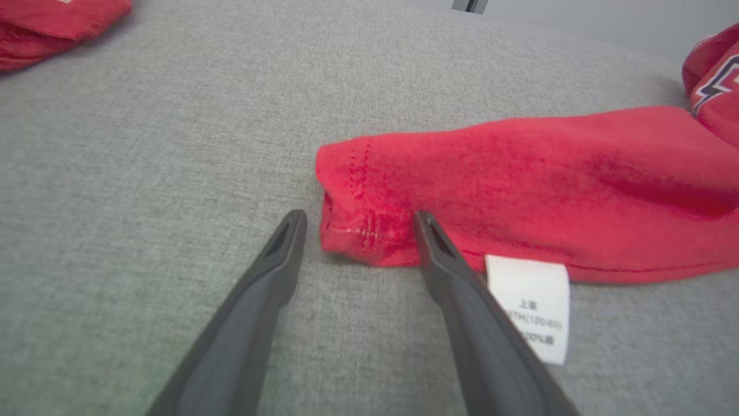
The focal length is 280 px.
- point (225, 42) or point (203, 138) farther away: point (225, 42)
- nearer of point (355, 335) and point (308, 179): point (355, 335)
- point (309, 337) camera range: 82 millimeters
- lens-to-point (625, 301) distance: 100 millimeters
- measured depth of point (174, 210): 99 millimeters
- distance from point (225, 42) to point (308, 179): 123 millimeters
